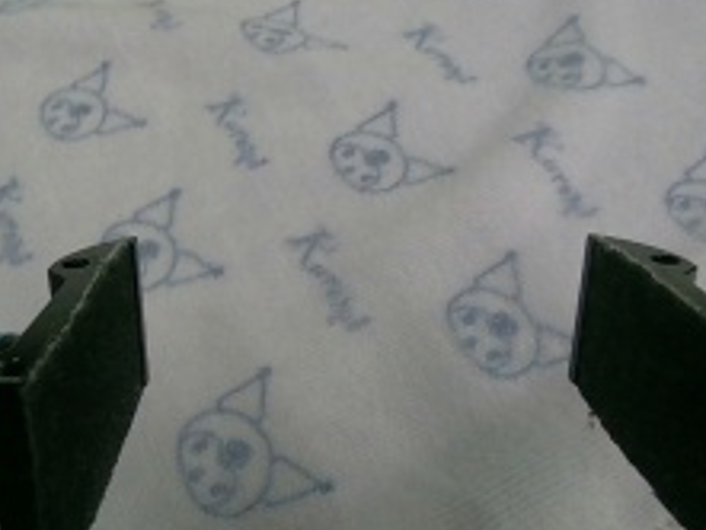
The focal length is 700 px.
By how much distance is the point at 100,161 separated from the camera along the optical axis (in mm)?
169

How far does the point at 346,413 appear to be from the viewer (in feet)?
0.450

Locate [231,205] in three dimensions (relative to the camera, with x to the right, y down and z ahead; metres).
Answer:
(-0.029, -0.014, 0.163)

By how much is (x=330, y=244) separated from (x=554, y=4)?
0.105 metres

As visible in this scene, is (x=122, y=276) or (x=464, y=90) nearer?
(x=122, y=276)

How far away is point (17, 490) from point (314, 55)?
15.0cm

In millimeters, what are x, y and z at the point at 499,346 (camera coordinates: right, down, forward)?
(30, 17, 146)

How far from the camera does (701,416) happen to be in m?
0.080

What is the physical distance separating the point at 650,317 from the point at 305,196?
0.093 m

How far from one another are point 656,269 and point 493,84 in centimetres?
10.8

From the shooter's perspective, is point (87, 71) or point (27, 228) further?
point (87, 71)

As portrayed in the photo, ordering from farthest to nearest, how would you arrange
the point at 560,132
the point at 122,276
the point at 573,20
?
the point at 573,20 → the point at 560,132 → the point at 122,276

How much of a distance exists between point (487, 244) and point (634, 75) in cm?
7.0

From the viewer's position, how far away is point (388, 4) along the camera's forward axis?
20.4cm

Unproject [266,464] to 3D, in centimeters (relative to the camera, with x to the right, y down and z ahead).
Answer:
(-1.7, 3.8, 13.1)

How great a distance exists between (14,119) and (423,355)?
0.405ft

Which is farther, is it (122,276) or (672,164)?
(672,164)

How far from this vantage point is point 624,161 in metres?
0.173

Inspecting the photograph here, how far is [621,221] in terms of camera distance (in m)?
0.163

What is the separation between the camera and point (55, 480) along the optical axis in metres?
0.069

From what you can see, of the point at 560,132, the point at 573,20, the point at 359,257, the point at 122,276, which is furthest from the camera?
the point at 573,20

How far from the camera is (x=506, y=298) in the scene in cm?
15.2

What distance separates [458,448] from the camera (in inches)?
5.28
